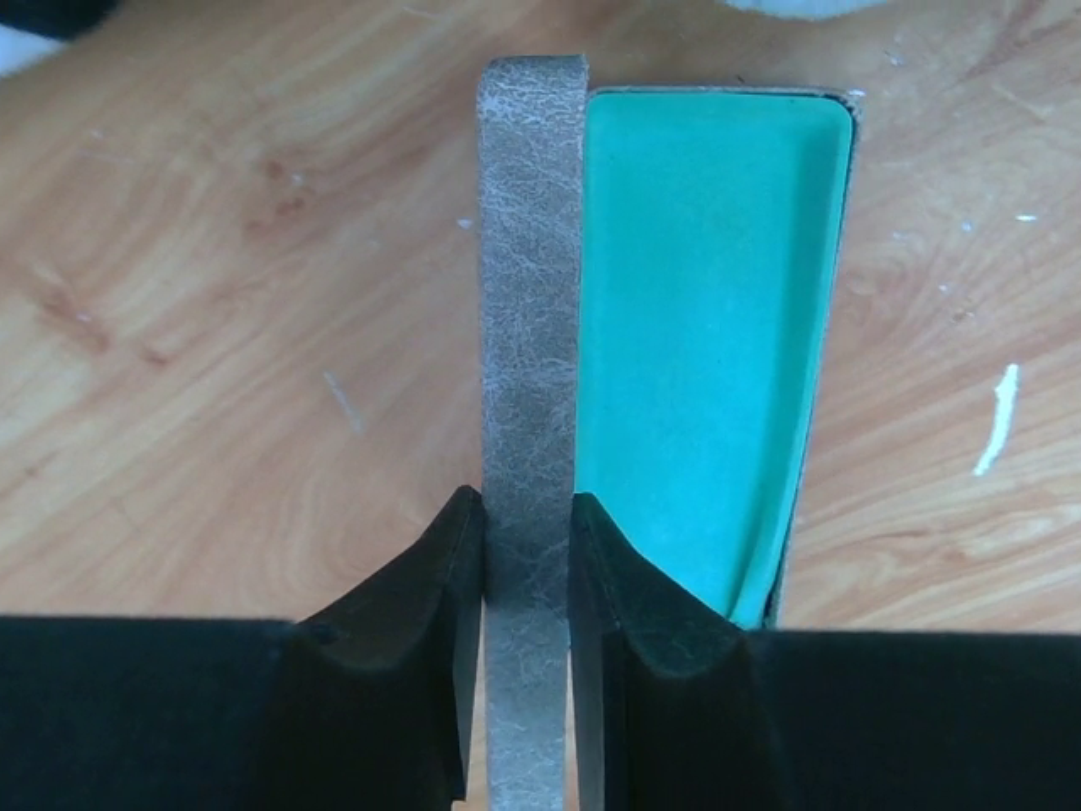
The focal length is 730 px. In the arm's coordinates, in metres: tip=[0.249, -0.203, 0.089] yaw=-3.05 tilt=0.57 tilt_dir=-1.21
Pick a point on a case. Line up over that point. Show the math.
Case: pixel (710, 304)
Going straight down, the gripper lands at: (531, 503)
Error right in the picture ≈ 0.037 m
Error up in the picture ≈ 0.031 m
Picture right, in the arm's axes = (cos(yaw), sin(yaw)) = (cos(-3.05), sin(-3.05)) = (-0.996, -0.091)
Picture up, in the arm's axes = (-sin(yaw), cos(yaw)) = (0.091, -0.996)
Move = error right · picture right + error up · picture up = 0.037 · (-0.996, -0.091) + 0.031 · (0.091, -0.996) = (-0.034, -0.034) m
New position = tip + move = (0.249, -0.203) + (-0.034, -0.034) = (0.215, -0.237) m
Length of the move = √((-0.034)² + (-0.034)²) = 0.048 m
Already lined up (within 0.02 m)? 0.048 ≥ 0.02, so no
